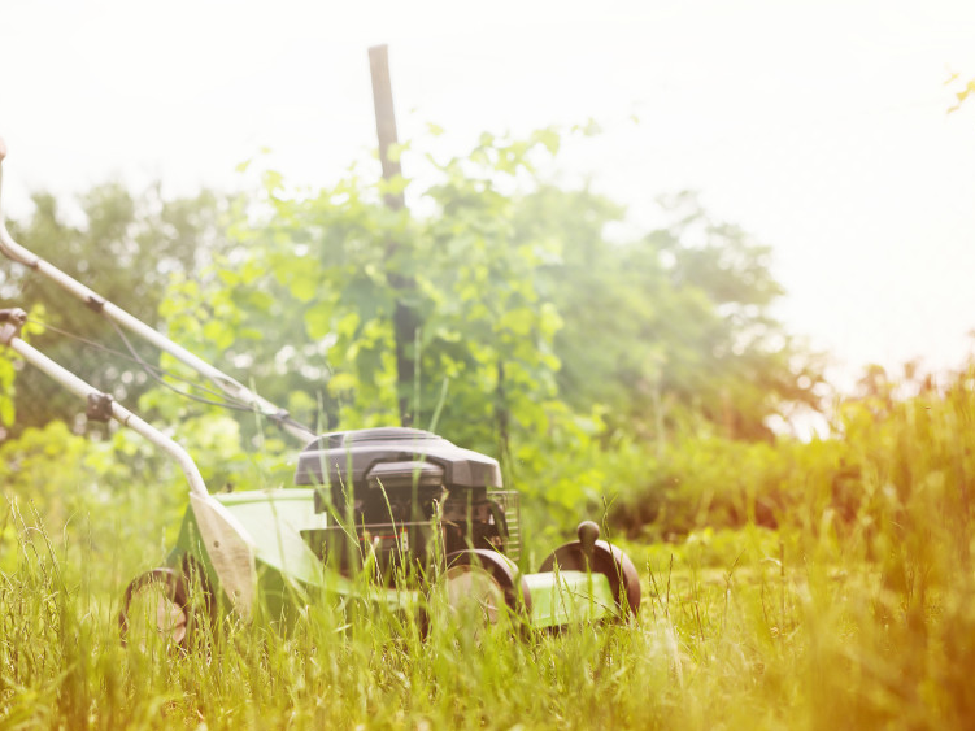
### Which lies at a shorter distance from the camera: the black engine cover or the wooden stake?
the black engine cover

### From this vantage point, how far off is point (696, 499)? I need it in feet.
~19 feet

### How far does the camera sit from point (353, 279)? I need it in feet.
~14 feet

